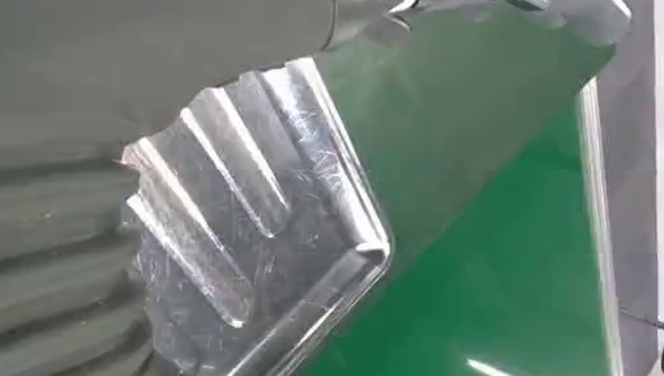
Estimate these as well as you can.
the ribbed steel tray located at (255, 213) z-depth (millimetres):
292
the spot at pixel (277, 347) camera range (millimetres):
307
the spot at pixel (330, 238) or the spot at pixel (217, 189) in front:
spot at pixel (217, 189)
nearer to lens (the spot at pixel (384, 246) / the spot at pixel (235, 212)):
spot at pixel (235, 212)
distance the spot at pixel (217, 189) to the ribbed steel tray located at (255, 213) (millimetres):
24
